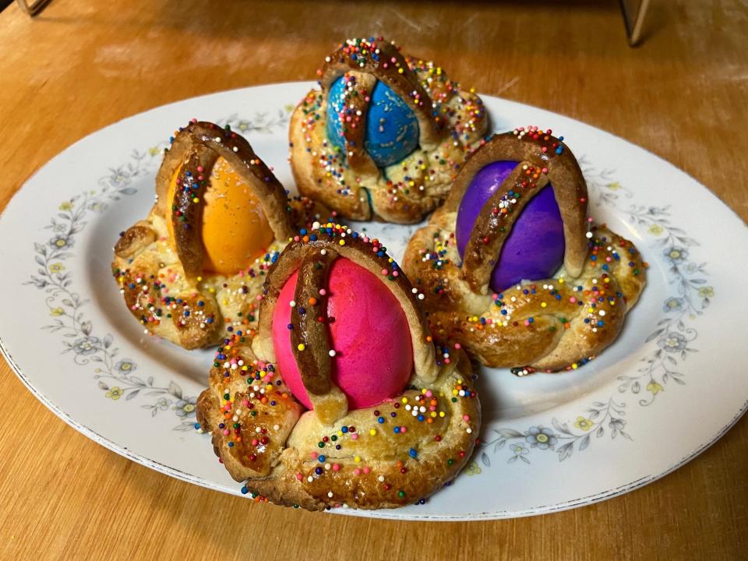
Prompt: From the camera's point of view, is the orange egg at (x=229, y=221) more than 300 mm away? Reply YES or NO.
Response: YES.

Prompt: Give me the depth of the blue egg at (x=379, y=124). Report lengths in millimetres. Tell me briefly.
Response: Maybe 404 mm.

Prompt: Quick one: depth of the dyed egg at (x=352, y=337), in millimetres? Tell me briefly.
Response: 303 mm.

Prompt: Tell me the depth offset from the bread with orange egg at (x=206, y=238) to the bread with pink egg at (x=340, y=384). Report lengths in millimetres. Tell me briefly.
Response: About -59 mm.

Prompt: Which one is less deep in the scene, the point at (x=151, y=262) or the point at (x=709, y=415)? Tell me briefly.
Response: the point at (x=709, y=415)

